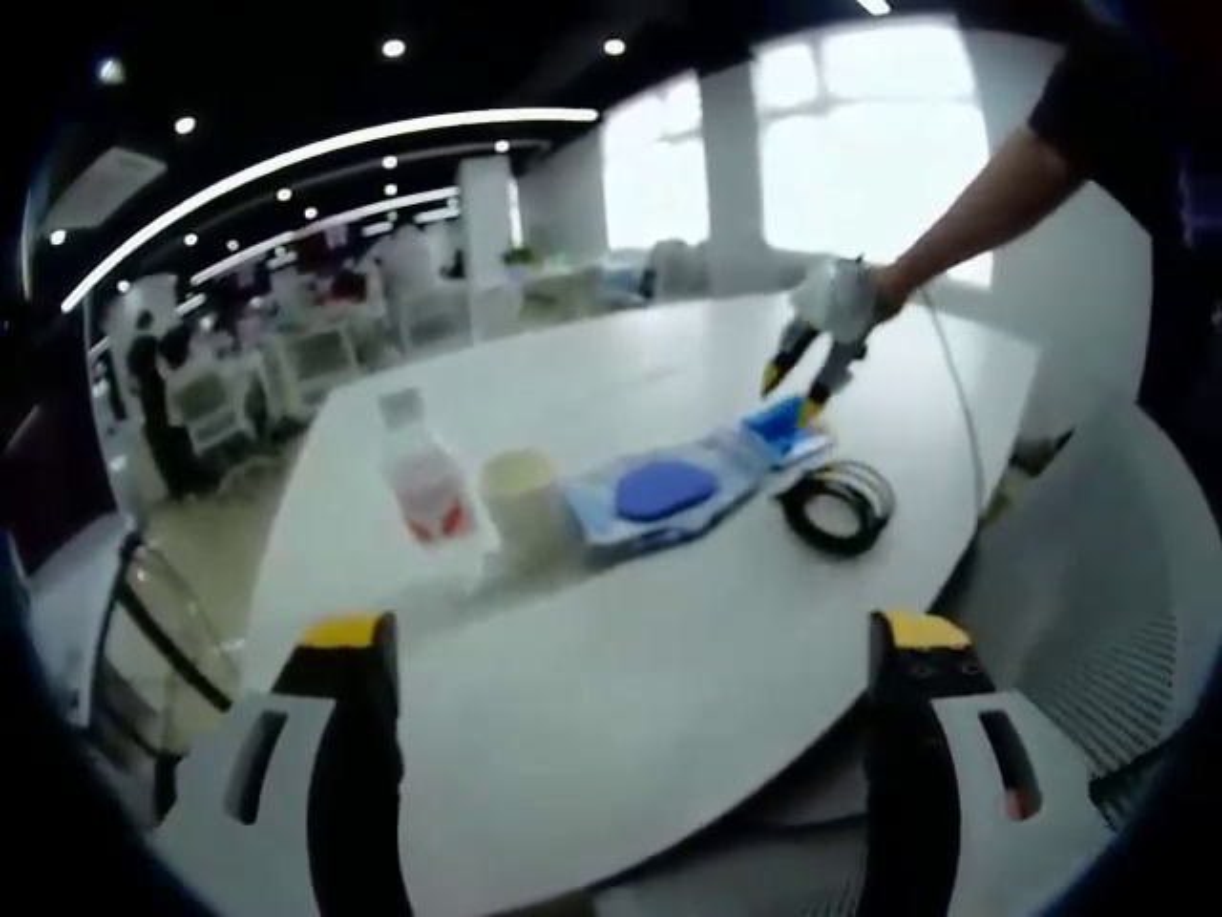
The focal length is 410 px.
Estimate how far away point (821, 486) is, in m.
0.39
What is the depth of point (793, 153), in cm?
213.4
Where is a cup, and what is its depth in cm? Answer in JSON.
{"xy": [527, 511], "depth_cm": 30.5}
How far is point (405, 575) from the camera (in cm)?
32.6
